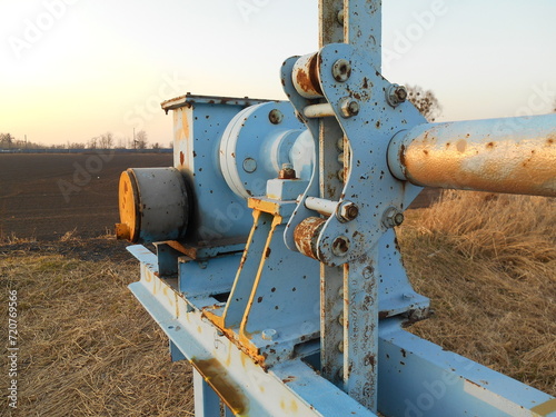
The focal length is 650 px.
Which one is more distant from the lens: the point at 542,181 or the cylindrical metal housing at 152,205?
the cylindrical metal housing at 152,205
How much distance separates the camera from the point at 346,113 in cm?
about 82.9 cm
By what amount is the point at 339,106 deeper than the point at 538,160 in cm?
about 12.6 cm
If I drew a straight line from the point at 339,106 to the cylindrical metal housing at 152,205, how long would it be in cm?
about 65.0 cm
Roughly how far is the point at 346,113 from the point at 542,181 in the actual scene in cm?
about 25.1 cm
